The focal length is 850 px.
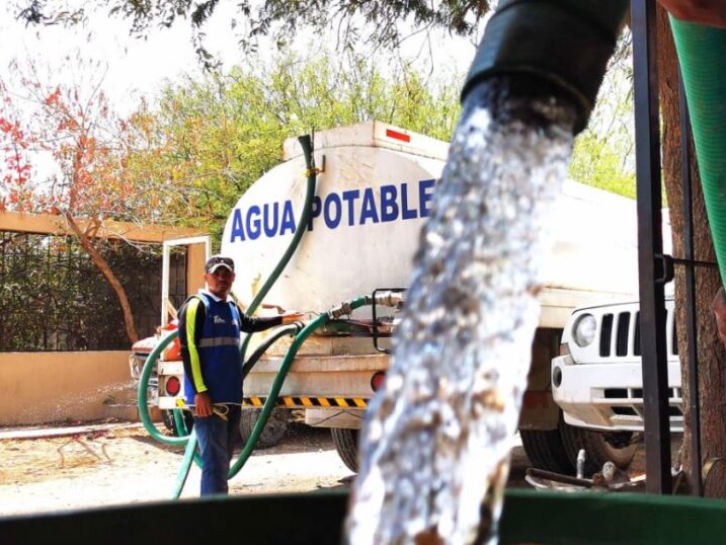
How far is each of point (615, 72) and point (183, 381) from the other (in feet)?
14.3

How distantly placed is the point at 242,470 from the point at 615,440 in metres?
3.29

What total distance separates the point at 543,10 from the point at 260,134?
1627 cm

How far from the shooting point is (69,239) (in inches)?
513

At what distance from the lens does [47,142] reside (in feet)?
45.1

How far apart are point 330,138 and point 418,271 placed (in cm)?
562

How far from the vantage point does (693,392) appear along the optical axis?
7.47ft

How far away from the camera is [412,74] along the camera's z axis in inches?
361

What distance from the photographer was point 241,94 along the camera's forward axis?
1763 cm

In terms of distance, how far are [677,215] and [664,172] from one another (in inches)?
8.3

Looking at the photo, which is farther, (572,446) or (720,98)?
(572,446)

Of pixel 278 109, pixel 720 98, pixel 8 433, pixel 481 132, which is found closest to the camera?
pixel 481 132

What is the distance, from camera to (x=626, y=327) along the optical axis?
5140mm

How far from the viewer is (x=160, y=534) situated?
110 centimetres

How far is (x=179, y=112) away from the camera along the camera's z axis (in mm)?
17903

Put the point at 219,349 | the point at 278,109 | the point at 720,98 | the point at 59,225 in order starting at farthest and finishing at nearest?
the point at 278,109, the point at 59,225, the point at 219,349, the point at 720,98

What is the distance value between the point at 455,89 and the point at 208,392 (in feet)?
43.8

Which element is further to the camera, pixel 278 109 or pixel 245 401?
pixel 278 109

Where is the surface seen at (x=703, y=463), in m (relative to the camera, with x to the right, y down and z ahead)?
(1.12, 0.63, 2.81)

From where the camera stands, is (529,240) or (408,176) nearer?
(529,240)

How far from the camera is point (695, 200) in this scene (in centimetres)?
348

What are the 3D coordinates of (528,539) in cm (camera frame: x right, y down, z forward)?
(23, 36, 116)

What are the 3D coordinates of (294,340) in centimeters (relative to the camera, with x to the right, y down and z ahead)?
(-47, 47, 578)
